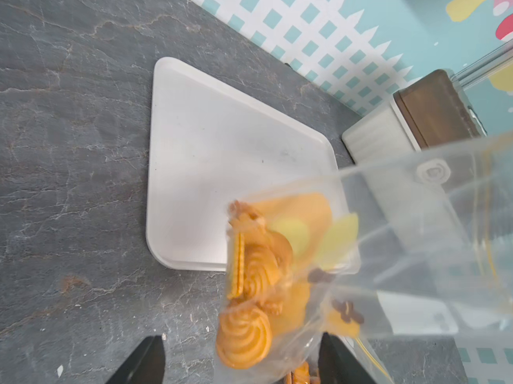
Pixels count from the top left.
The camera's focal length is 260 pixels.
Along the tool axis, the white tray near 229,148 sits beyond the tool tip by 12 inches.
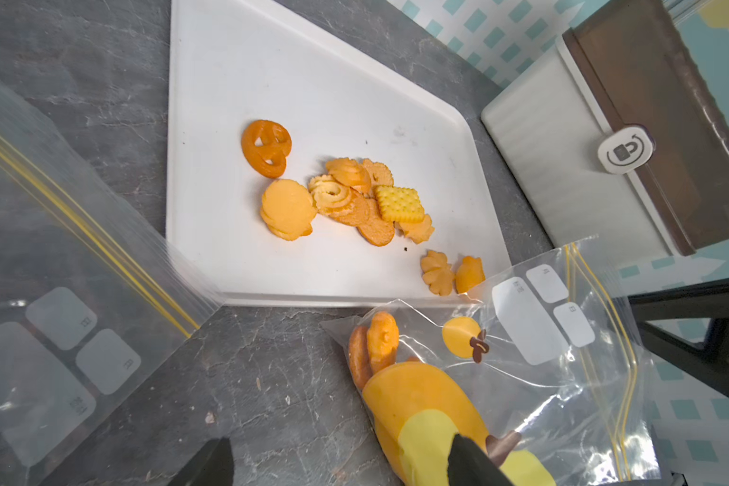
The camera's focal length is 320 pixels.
Along the tool axis, the white tray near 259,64 sits beyond the tool tip by 10 inches.
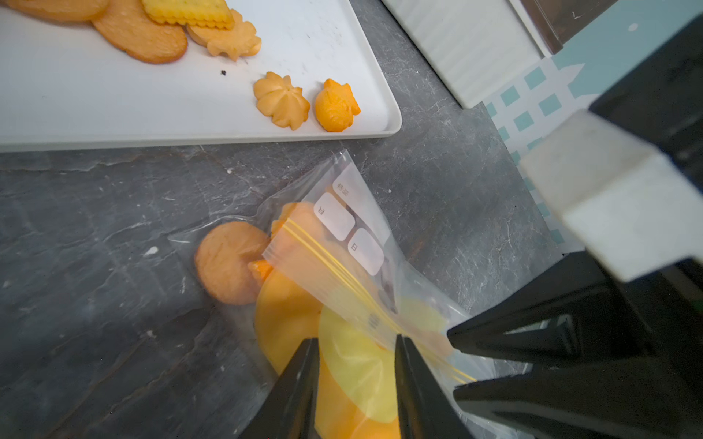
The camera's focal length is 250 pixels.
Along the tool axis, the flower-shaped cookie near 282,104 sits beyond the tool tip by 5 inches.
